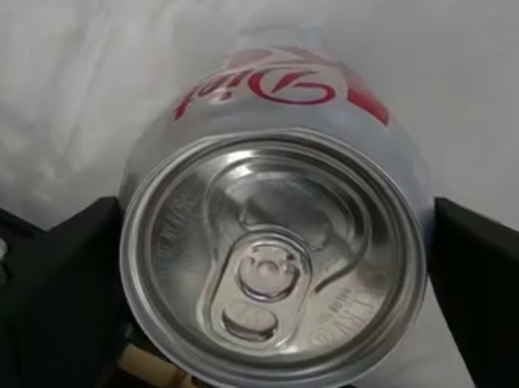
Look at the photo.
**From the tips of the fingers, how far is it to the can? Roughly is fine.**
about 20 millimeters

